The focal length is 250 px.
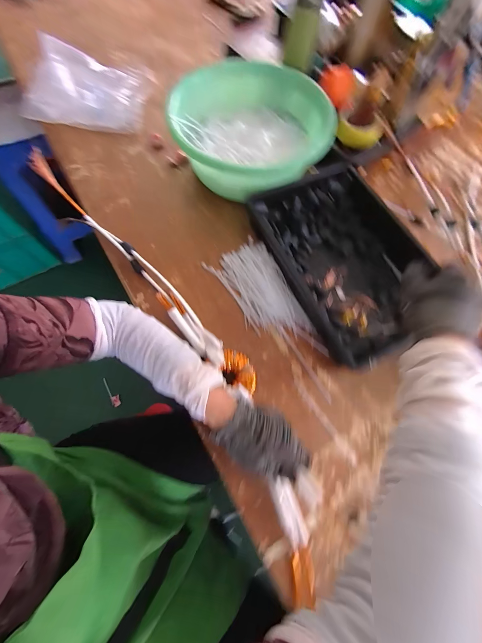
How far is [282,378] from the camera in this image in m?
0.413

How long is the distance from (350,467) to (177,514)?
32.3cm

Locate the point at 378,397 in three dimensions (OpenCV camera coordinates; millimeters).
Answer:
(227, 126, 408)

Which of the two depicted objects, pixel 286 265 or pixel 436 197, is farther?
pixel 436 197

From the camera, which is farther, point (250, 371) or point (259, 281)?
point (259, 281)

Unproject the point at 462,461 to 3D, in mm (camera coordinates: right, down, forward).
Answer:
(144, 91, 161)

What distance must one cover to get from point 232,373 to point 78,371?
1002mm

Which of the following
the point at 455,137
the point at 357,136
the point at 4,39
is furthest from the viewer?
the point at 4,39

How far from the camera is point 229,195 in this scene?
521mm

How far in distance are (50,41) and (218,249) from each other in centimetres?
58.4

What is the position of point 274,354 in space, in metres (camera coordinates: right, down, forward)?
(0.057, 0.059, 0.427)

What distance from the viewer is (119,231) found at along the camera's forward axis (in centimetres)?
49.2

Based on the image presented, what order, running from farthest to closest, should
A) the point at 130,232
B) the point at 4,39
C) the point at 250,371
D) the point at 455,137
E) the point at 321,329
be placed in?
1. the point at 4,39
2. the point at 455,137
3. the point at 130,232
4. the point at 321,329
5. the point at 250,371

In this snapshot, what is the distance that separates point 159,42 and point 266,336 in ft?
3.086

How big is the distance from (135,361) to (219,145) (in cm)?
45.6

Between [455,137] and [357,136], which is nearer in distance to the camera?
[357,136]

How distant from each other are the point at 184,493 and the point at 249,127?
2.452ft

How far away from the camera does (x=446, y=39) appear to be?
19.91 inches

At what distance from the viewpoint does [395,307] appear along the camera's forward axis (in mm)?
460

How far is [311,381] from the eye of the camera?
412 millimetres

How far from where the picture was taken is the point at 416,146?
64.0 centimetres

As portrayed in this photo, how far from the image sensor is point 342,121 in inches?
21.39

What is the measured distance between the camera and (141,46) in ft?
2.367
